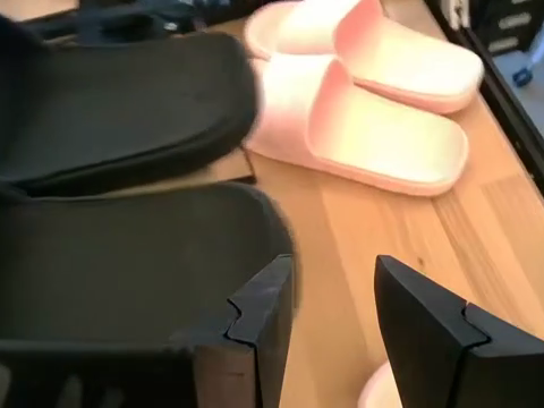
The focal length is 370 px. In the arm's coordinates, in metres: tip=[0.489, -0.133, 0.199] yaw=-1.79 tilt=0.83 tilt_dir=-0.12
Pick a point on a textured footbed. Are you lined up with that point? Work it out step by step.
Textured footbed: pixel (111, 270)
Spot straight below the gripper: (343, 351)
Offset right in the image ≈ -0.090 m
Offset up in the image ≈ 0.012 m
Image right, in the arm's axes = (cos(yaw), sin(yaw)) = (cos(-1.79), sin(-1.79)) = (-0.217, -0.976)
Image up, in the arm's axes = (-sin(yaw), cos(yaw)) = (0.976, -0.217)
Move = offset right * image right + offset up * image up = -0.090 * (-0.217, -0.976) + 0.012 * (0.976, -0.217) = (0.031, 0.085) m
New position = tip + move = (0.489, -0.133) + (0.031, 0.085) = (0.520, -0.048) m
Length of the move = sqrt(0.031^2 + 0.085^2) = 0.090 m
Lined up (within 0.02 m)? 0.090 >= 0.02, so no
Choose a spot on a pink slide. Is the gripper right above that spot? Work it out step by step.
Pink slide: pixel (410, 67)
Spot straight below the gripper: (343, 351)
Offset right in the image ≈ 0.077 m
Offset up in the image ≈ 0.252 m
Image right, in the arm's axes = (cos(yaw), sin(yaw)) = (cos(-1.79), sin(-1.79)) = (-0.217, -0.976)
Image up, in the arm's axes = (-sin(yaw), cos(yaw)) = (0.976, -0.217)
Move = offset right * image right + offset up * image up = 0.077 * (-0.217, -0.976) + 0.252 * (0.976, -0.217) = (0.229, -0.130) m
New position = tip + move = (0.489, -0.133) + (0.229, -0.130) = (0.718, -0.263) m
Length of the move = sqrt(0.229^2 + (-0.130)^2) = 0.263 m
Lined up (within 0.02 m)? 0.263 >= 0.02, so no
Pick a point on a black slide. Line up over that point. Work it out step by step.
Black slide: pixel (74, 119)
Spot straight below the gripper: (343, 351)
Offset right in the image ≈ -0.123 m
Offset up in the image ≈ 0.085 m
Image right, in the arm's axes = (cos(yaw), sin(yaw)) = (cos(-1.79), sin(-1.79)) = (-0.217, -0.976)
Image up, in the arm's axes = (-sin(yaw), cos(yaw)) = (0.976, -0.217)
Move = offset right * image right + offset up * image up = -0.123 * (-0.217, -0.976) + 0.085 * (0.976, -0.217) = (0.110, 0.102) m
New position = tip + move = (0.489, -0.133) + (0.110, 0.102) = (0.599, -0.031) m
Length of the move = sqrt(0.110^2 + 0.102^2) = 0.150 m
Already lined up (within 0.02 m)? 0.150 >= 0.02, so no
